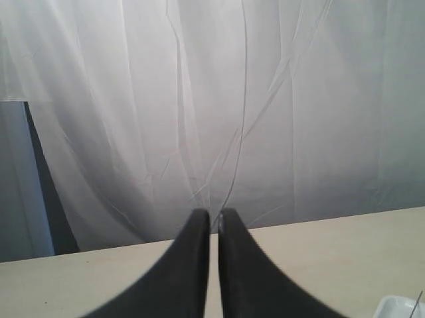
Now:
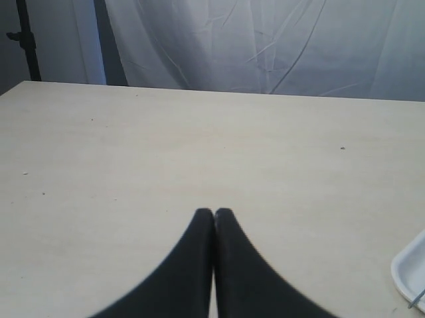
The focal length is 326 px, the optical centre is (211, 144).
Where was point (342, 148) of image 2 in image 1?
hidden
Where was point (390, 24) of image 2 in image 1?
[294, 158]
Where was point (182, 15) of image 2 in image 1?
[124, 173]
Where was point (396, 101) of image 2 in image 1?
[314, 222]
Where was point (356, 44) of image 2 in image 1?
[272, 176]
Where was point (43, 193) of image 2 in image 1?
out of view
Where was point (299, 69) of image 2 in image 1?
[232, 201]
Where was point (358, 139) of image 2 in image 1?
[290, 270]
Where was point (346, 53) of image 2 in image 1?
[266, 183]
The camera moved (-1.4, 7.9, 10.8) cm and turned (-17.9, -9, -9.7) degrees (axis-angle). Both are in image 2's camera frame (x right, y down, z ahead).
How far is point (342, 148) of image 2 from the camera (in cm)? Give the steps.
Same point in image 1: hidden, so can't triangulate
Estimated depth: about 50.5 cm
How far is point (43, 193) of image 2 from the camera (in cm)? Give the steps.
Same point in image 1: out of view, so can't triangulate
Estimated depth: about 39.8 cm
